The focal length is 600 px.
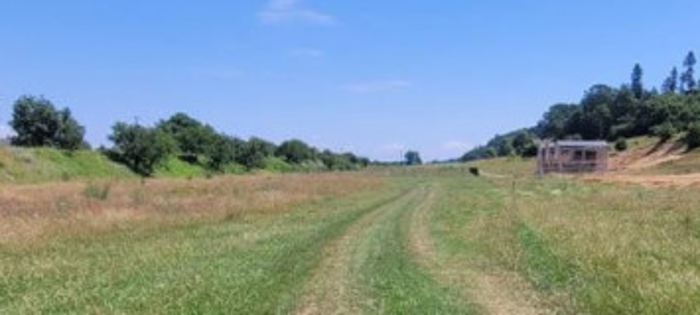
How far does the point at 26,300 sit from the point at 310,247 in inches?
270

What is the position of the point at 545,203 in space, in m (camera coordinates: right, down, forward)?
(8.69, 2.04, 25.24)

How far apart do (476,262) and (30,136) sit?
75.5 meters

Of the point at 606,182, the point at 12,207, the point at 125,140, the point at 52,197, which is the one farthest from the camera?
the point at 125,140

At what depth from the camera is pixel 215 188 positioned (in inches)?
1552

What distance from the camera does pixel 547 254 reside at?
12254 mm

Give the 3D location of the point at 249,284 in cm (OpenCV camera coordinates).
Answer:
(-160, 222, 1059)

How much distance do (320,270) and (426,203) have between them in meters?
20.0

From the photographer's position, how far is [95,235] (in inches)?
692

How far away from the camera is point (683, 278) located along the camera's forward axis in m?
8.13

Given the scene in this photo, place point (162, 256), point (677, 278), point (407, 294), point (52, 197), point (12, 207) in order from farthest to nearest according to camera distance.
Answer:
point (52, 197) > point (12, 207) > point (162, 256) > point (407, 294) > point (677, 278)

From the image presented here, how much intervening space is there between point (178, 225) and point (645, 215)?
14886 mm

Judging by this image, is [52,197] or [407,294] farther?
[52,197]

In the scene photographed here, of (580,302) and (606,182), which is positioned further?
(606,182)

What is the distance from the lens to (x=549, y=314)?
8078 millimetres

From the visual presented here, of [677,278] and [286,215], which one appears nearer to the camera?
[677,278]

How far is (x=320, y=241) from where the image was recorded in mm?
16631

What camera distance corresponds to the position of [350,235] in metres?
18.1

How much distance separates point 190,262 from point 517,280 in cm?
670

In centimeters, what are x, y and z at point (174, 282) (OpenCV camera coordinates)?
(-283, 218, 1078)

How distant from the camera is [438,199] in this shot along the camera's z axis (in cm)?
3461

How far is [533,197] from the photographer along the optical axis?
101ft

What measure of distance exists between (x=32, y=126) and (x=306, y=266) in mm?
73940
